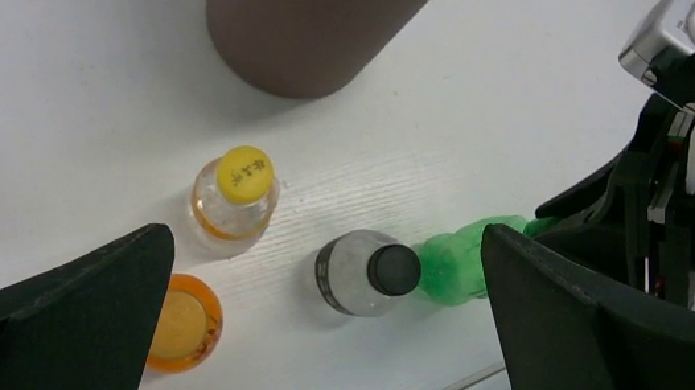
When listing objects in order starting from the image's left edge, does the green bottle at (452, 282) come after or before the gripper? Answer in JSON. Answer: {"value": "after"}
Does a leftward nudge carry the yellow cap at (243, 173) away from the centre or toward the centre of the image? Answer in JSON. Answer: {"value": "away from the centre"}
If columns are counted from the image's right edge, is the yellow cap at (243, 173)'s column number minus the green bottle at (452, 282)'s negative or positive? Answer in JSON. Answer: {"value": "positive"}
